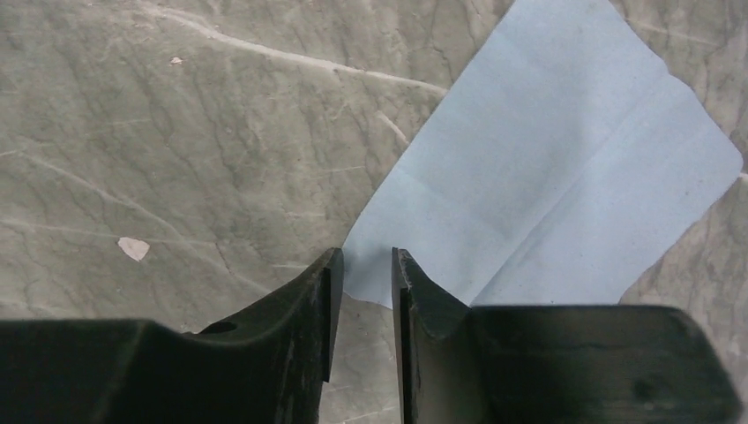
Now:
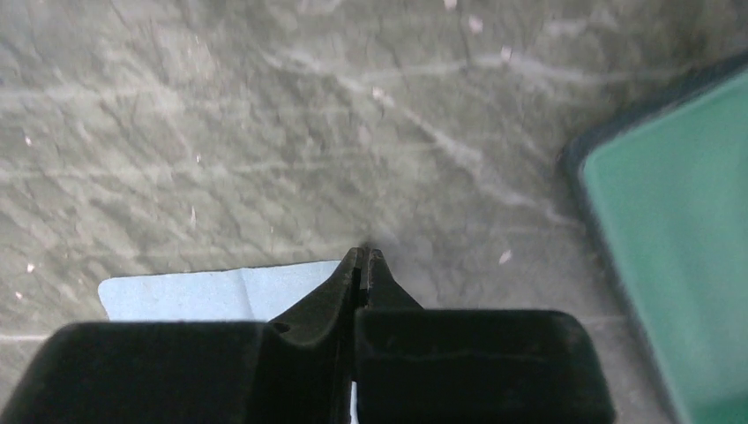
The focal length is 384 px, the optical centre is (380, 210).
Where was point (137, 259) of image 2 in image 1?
out of view
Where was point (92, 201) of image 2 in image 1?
out of view
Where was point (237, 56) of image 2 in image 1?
out of view
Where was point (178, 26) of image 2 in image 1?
out of view
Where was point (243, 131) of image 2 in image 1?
out of view
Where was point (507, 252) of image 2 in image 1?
out of view
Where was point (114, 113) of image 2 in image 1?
out of view
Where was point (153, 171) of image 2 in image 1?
out of view
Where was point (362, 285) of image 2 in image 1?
on the gripper
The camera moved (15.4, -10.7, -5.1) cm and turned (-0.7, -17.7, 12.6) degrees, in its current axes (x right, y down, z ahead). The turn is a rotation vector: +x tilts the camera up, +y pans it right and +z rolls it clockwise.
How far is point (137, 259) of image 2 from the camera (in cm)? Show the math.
Same point in image 1: out of view, so can't triangulate
Depth ~ 15.8 cm
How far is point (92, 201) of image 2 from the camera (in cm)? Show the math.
Same point in image 1: out of view, so can't triangulate
Depth ~ 14.9 cm
